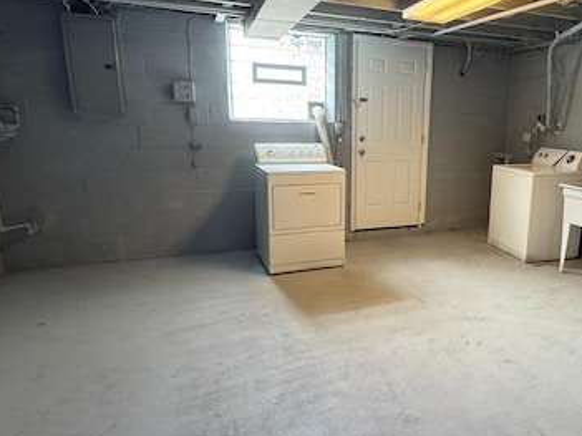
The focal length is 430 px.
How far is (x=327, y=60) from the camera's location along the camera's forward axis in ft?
14.3

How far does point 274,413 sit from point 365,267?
1.97 metres

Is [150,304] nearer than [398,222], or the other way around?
[150,304]

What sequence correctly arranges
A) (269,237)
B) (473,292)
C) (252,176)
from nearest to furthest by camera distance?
(473,292) → (269,237) → (252,176)

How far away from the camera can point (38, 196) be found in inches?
158

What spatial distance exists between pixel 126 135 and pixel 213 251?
1253 mm

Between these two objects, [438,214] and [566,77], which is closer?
[566,77]

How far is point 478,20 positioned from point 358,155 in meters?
1.73

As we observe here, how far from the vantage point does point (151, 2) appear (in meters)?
3.62

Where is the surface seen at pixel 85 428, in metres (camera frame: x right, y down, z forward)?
(-0.80, 0.86, 2.00)

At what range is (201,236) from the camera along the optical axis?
4.36m

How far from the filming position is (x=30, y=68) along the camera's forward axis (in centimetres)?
384

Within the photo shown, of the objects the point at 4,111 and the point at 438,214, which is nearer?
the point at 4,111

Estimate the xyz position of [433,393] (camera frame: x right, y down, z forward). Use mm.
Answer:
(679, 831, 1966)

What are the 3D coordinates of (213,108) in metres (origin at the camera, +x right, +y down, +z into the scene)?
(-0.65, -0.99, 4.15)

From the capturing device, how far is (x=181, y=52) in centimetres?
403

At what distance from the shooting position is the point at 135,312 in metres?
3.12

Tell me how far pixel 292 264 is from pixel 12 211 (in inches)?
87.8

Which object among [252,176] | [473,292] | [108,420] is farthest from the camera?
[252,176]

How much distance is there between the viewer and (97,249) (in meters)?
4.19

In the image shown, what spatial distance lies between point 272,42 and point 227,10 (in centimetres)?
62

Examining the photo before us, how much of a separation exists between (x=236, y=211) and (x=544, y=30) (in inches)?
130

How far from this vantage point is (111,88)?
391cm
